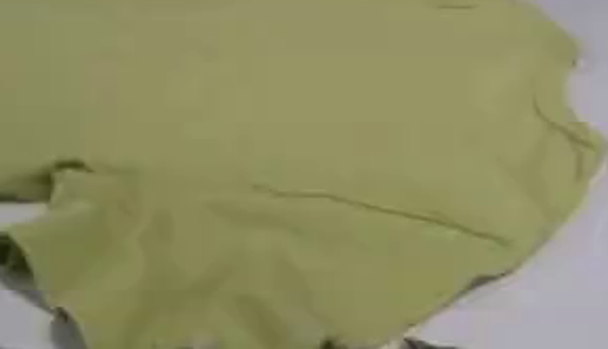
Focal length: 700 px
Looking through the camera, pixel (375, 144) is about 326 millimetres away.
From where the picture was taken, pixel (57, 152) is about 309 millimetres away.
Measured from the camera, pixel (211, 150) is 320 millimetres away.
